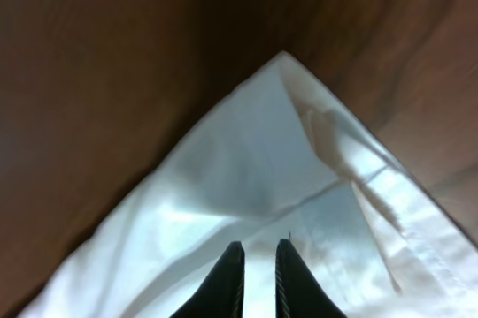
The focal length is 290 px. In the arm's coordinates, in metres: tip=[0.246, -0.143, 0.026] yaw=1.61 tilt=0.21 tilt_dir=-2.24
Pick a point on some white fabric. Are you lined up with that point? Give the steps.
White fabric: pixel (279, 171)
Where the gripper would land: (274, 208)
Error right in the image ≈ 0.002 m
Error up in the image ≈ 0.018 m
Image right, in the arm's axes = (cos(yaw), sin(yaw)) = (cos(1.61), sin(1.61)) = (-0.039, 0.999)
Image up, in the arm's axes = (-sin(yaw), cos(yaw)) = (-0.999, -0.039)
Move = error right * image right + error up * image up = 0.002 * (-0.039, 0.999) + 0.018 * (-0.999, -0.039) = (-0.018, 0.001) m
New position = tip + move = (0.246, -0.143) + (-0.018, 0.001) = (0.228, -0.142) m
Length of the move = sqrt((-0.018)^2 + 0.001^2) = 0.018 m
Lined up (within 0.02 m)? 0.018 < 0.02, so yes
